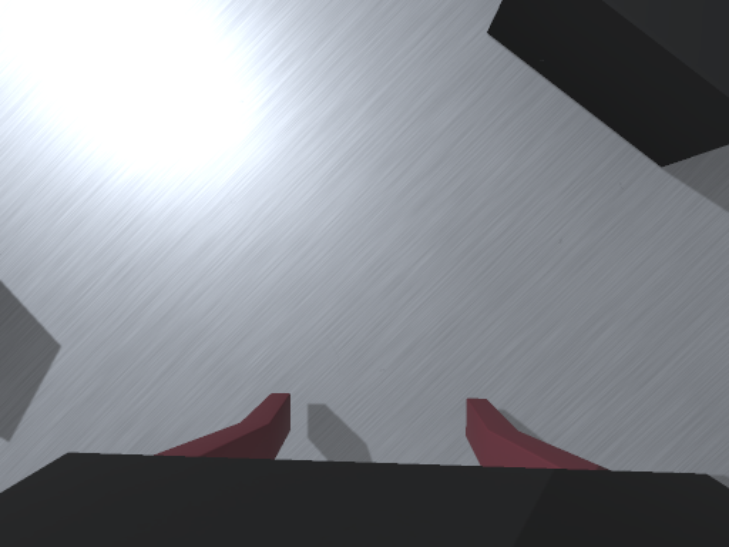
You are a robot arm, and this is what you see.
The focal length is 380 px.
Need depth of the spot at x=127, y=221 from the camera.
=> 16.3 cm from the camera.
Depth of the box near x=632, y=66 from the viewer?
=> I'd say 12.5 cm.
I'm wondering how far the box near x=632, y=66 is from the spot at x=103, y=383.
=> About 23.7 cm.
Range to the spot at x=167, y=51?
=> 16.1 cm, roughly.
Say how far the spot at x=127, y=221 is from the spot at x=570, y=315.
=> I get 19.2 cm.
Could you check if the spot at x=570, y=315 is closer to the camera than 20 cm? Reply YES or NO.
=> YES
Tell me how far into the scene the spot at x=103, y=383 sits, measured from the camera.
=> It's roughly 16.5 cm from the lens.
